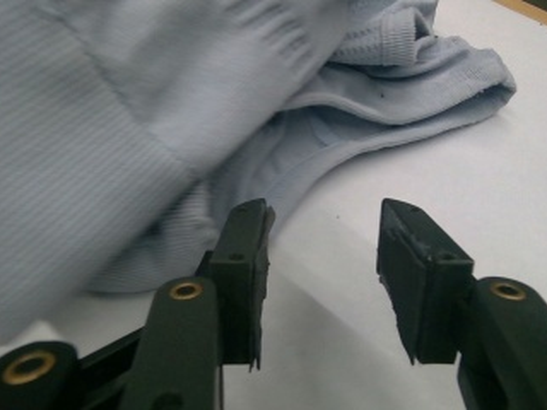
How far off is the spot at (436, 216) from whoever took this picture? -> Looks like 15.3 centimetres.
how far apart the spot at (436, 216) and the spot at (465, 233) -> It comes to 1.3 centimetres.
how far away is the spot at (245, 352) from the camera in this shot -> Approximately 7.6 centimetres.
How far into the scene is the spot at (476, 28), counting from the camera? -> Estimated at 26.6 centimetres.
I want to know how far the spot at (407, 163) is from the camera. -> Maybe 17.0 centimetres.
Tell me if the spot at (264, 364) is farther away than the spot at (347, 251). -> No
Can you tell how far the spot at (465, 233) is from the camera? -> Estimated at 15.0 centimetres.
